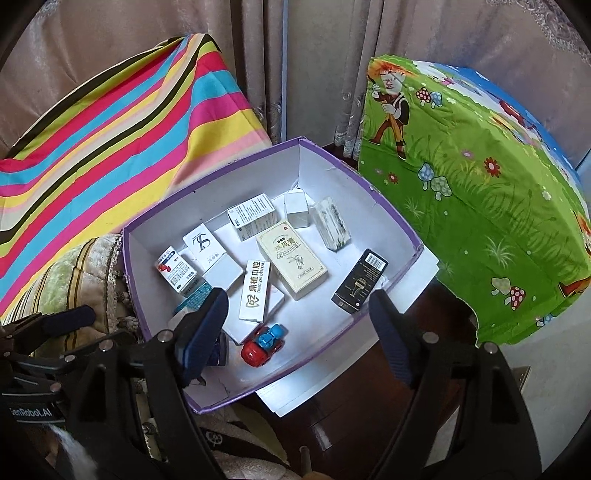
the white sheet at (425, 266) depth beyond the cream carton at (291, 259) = 2 inches.
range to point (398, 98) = 16 inches.
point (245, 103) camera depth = 13 inches.
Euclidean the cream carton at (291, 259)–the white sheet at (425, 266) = 9 inches.
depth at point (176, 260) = 11 inches.
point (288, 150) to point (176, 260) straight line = 9 inches.
